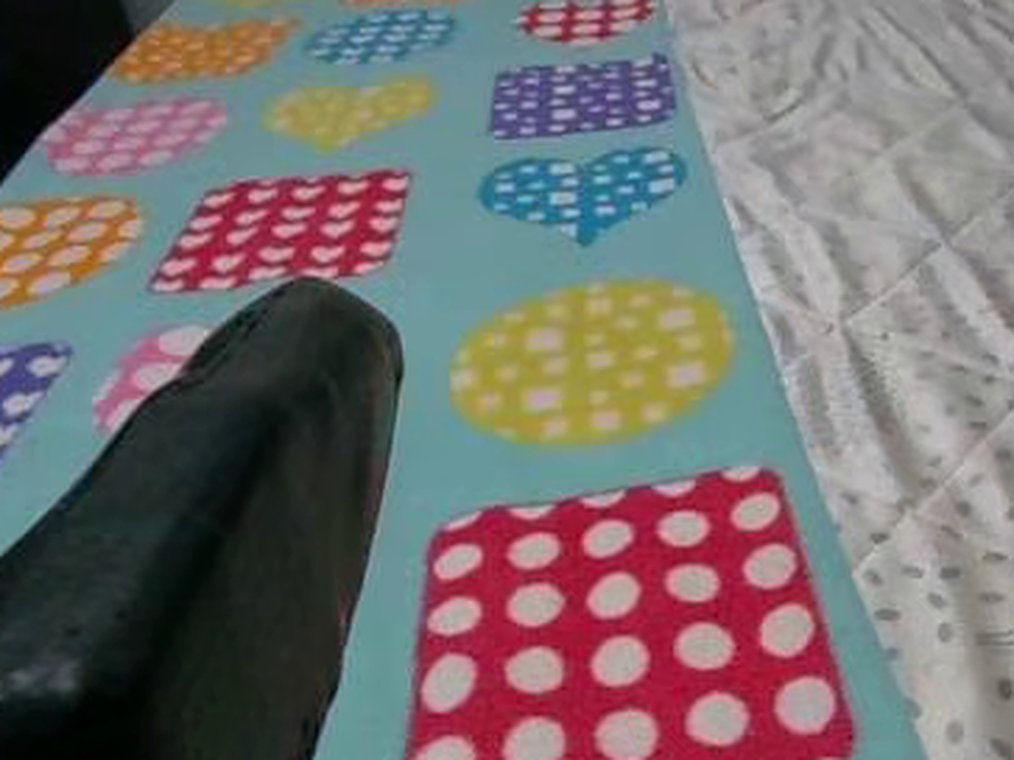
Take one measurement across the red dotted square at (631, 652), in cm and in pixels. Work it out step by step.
Real size ≈ 13.3 cm
Edges: (417, 686), (823, 623)
Size in pixels = sqrt((823 - 417)^2 + (686 - 623)^2) = 411 px
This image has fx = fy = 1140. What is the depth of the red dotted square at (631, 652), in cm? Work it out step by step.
Depth = focal length * real size / size in pixels = 1140 * 13.3 / 411 = 36.9 cm
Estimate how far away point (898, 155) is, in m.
0.69
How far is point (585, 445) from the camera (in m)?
0.47
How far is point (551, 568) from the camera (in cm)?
40.7
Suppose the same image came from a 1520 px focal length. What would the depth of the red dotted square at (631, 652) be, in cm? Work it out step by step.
Depth = focal length * real size / size in pixels = 1520 * 13.3 / 411 = 49.2 cm
